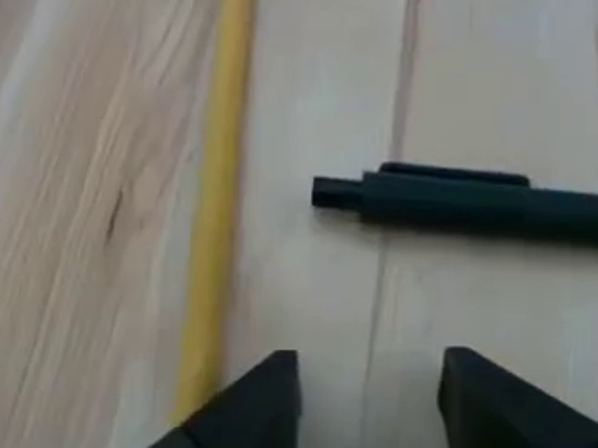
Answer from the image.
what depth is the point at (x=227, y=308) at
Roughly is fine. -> around 12 centimetres
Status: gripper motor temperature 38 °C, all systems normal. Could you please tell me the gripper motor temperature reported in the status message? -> 38 °C
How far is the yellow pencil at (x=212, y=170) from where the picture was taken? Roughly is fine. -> around 13 centimetres
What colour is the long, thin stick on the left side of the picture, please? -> Yellow
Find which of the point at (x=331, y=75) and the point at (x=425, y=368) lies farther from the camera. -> the point at (x=331, y=75)
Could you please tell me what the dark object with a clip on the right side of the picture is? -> A click pen
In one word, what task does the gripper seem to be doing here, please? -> Picking
